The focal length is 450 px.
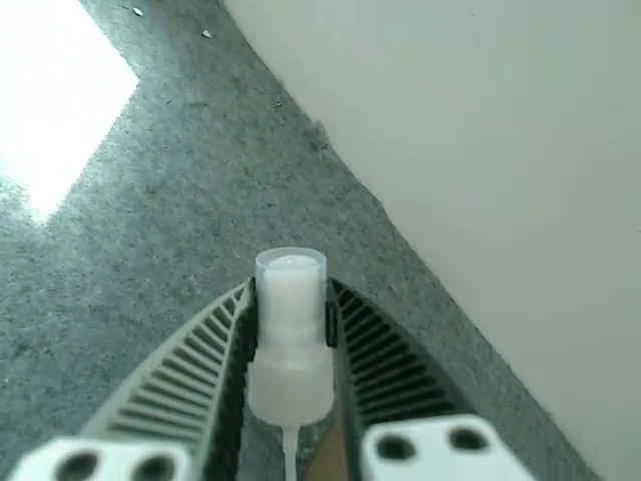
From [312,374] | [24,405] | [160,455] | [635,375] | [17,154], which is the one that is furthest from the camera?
[635,375]

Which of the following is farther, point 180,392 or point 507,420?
point 507,420

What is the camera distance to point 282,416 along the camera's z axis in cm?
13.1

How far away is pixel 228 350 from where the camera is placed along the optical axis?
0.333 ft

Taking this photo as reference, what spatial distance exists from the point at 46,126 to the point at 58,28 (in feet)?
0.343

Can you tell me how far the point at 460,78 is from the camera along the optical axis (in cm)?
39.8

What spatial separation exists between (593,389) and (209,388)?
0.488 meters

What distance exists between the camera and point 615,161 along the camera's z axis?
36.2 centimetres

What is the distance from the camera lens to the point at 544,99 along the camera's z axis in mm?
371

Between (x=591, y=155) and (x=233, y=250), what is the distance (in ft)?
0.985

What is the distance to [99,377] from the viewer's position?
0.856ft

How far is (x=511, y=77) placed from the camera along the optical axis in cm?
37.7

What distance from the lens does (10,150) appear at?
11.62 inches

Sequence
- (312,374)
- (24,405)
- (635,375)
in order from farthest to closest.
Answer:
1. (635,375)
2. (24,405)
3. (312,374)

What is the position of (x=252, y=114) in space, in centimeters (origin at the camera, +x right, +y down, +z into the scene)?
(-6.7, -12.9, 45.2)

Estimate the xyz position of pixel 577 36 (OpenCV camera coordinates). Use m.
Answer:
(0.195, -0.156, 0.340)

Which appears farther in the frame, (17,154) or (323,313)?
(17,154)

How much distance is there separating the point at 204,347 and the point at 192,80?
38.0 centimetres

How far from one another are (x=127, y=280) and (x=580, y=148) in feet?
1.192

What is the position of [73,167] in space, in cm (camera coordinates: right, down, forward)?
(-17.1, -5.3, 31.5)

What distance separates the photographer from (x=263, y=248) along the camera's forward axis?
377 mm

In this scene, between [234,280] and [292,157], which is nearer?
[234,280]

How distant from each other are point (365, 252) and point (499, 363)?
0.194m
